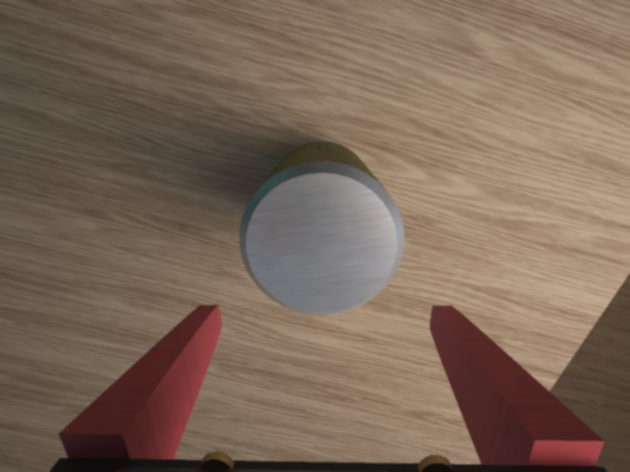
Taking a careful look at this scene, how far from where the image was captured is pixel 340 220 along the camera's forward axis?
0.462 feet

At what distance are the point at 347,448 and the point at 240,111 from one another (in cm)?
33.7

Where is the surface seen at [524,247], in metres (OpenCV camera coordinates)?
(0.164, 0.009, 0.261)

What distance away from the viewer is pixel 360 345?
0.30 meters

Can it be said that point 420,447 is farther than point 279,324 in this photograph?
Yes

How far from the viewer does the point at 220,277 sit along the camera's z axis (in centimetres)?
27.5

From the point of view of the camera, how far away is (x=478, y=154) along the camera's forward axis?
0.24 metres

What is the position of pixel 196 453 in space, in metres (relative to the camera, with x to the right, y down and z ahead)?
(-0.124, 0.229, 0.349)

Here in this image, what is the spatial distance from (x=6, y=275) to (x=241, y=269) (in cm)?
19.8

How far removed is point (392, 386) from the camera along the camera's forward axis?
313mm

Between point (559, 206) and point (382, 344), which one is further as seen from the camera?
point (382, 344)

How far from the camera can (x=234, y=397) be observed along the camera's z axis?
1.052 feet

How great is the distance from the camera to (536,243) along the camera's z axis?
26.0 centimetres

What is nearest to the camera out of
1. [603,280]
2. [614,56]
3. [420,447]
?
[614,56]

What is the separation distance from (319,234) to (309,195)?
0.70 inches

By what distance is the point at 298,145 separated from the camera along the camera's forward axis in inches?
9.32

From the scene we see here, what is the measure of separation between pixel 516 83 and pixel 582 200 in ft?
0.34
